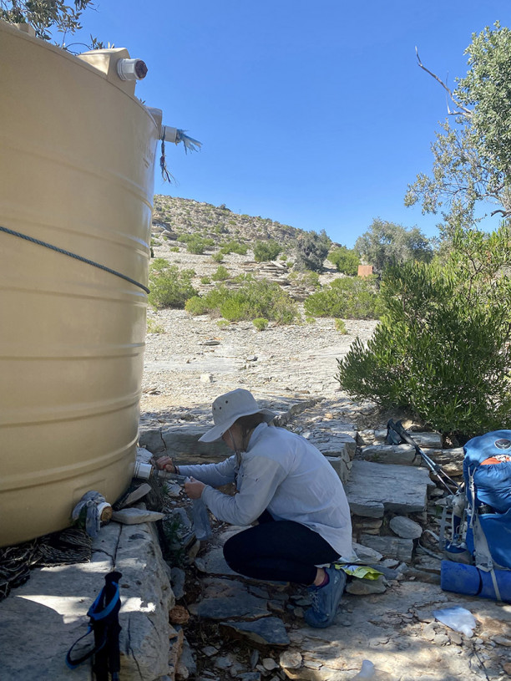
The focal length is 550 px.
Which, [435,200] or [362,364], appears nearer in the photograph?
[362,364]

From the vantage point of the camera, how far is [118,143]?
2.74 metres

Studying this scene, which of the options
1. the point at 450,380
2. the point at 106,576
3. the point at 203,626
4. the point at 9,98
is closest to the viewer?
the point at 106,576

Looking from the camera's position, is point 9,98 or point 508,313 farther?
point 508,313

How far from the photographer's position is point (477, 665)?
8.63 ft

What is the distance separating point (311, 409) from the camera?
717 cm

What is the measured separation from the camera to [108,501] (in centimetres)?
296

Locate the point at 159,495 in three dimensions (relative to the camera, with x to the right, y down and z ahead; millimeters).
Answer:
(-652, 1059, 3725)

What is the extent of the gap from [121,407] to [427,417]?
3859mm

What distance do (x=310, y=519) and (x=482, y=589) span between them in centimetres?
119

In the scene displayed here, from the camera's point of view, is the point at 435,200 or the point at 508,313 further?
the point at 435,200

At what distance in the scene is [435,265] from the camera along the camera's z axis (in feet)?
21.7

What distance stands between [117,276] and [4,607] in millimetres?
1538

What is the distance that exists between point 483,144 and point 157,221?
34.6 m

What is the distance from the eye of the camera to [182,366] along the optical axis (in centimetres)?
1009

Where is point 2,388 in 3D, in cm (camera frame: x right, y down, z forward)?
(-107, 20, 230)

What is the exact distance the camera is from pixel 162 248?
31.8 m

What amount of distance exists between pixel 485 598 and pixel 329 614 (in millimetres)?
1037

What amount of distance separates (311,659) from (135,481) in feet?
4.59

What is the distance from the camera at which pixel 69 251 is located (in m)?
2.49

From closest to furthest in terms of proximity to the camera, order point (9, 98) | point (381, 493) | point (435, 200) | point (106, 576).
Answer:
point (106, 576)
point (9, 98)
point (381, 493)
point (435, 200)

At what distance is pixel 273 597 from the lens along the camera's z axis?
3.26m

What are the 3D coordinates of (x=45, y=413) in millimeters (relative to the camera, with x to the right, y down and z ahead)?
(-942, 326, 2451)
